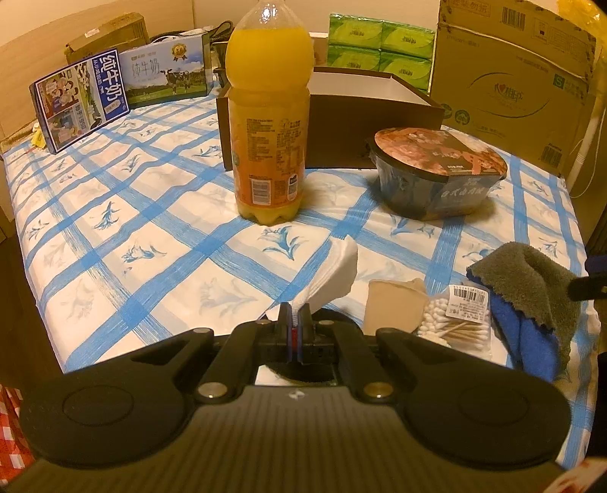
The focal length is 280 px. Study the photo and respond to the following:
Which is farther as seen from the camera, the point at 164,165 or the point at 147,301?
the point at 164,165

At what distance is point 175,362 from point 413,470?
66 millimetres

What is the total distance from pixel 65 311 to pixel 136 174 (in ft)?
0.91

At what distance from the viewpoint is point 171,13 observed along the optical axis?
121.5 centimetres

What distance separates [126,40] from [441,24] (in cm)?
137.8

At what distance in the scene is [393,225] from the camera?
1.117 ft

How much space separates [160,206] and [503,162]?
0.49 meters

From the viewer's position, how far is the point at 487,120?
1.744ft

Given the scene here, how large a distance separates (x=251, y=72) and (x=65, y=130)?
69.1 cm

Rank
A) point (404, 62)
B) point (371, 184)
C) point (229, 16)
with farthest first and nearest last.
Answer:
point (229, 16) → point (404, 62) → point (371, 184)

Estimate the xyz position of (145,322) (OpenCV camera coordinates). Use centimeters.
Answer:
(-14.4, 7.9, 23.6)

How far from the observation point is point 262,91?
9.38 inches

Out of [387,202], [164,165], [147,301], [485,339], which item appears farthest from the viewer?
[164,165]

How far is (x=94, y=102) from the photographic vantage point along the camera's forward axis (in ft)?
1.94

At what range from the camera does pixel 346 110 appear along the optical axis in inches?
14.37

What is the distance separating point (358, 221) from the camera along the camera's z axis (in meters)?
0.34

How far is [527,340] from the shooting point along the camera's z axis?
18.3 cm

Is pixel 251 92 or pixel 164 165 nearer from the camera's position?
pixel 251 92

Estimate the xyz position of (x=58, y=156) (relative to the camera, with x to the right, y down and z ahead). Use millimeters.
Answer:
(-627, -221, 528)

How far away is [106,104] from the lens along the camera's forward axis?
62.9 cm

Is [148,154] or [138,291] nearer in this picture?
[138,291]

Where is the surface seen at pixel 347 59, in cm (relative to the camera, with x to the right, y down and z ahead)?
(12.9, -45.3, 60.0)

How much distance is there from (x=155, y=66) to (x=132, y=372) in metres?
0.91
